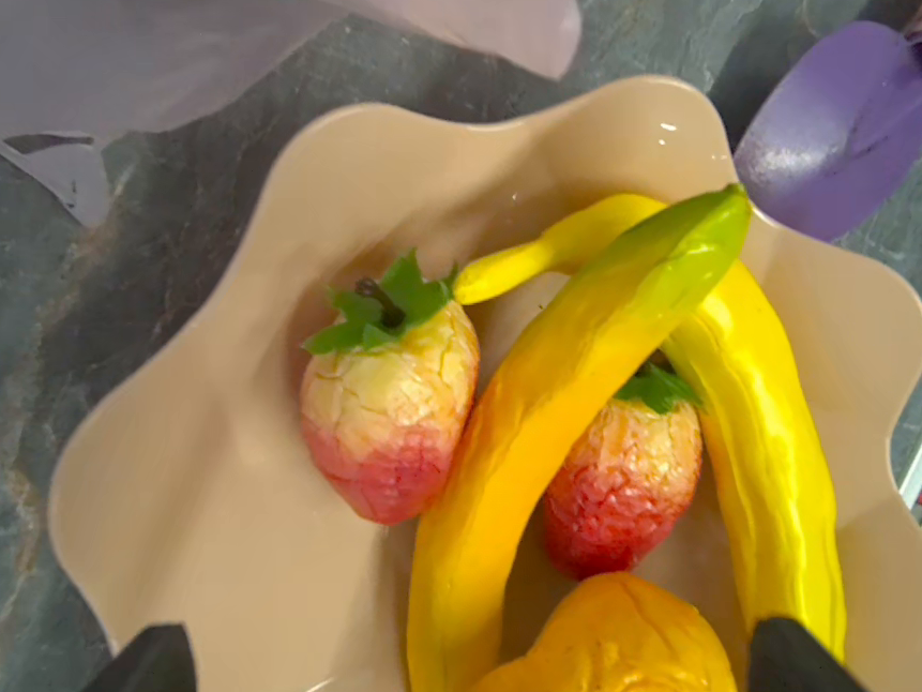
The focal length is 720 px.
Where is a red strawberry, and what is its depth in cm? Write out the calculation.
Position in the image: (619, 496)
Opposite edges: (560, 568), (693, 395)
Span in the image = √((693 - 560)² + (568 - 395)²) = 218 px
Actual span ≈ 6.7 cm
Distance = focal length · actual span / span in the image = 720 · 6.7 / 218 = 22.1 cm
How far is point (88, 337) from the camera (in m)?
0.226
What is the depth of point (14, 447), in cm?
22.0
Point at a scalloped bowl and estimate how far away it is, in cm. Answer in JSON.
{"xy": [205, 531], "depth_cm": 19.6}
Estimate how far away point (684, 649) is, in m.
0.194
